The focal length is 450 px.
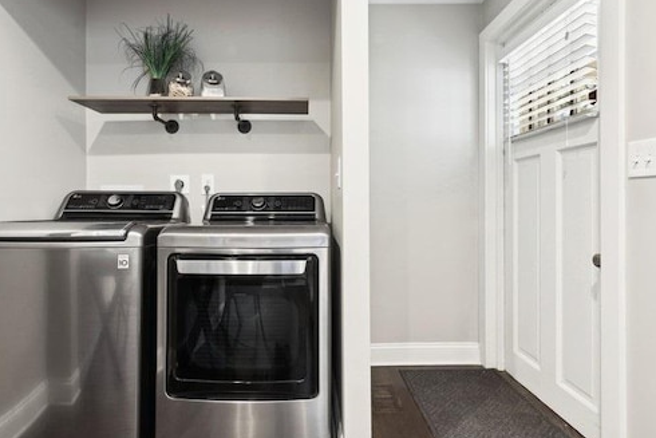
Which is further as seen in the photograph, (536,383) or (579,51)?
(536,383)

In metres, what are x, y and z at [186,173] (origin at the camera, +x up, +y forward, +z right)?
(0.25, 2.45, -0.77)

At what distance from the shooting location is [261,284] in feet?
5.37

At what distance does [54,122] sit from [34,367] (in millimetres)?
1173

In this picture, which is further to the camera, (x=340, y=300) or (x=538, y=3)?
(x=538, y=3)

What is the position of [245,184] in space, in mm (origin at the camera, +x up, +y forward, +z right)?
(191, 2452, -450)

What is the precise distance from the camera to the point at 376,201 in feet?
9.01

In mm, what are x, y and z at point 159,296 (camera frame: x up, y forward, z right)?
(-285, 1646, -616)

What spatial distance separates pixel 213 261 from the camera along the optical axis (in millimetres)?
1615

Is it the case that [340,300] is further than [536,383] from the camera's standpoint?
No

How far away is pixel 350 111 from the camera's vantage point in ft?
5.10

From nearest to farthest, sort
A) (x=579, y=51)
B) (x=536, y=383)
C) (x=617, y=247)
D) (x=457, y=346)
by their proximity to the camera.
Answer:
(x=617, y=247), (x=579, y=51), (x=536, y=383), (x=457, y=346)

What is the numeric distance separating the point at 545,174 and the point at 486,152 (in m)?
0.51

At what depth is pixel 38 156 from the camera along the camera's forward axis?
2.04 metres

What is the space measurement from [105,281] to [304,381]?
798 mm

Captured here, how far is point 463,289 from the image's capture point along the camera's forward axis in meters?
2.78

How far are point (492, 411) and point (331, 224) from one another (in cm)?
120

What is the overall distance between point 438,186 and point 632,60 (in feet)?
4.44

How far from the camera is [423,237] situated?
276 cm

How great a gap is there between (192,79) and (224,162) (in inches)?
18.9

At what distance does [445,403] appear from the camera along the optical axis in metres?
2.24

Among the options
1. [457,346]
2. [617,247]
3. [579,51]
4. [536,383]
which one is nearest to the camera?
[617,247]

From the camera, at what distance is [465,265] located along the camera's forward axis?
278cm
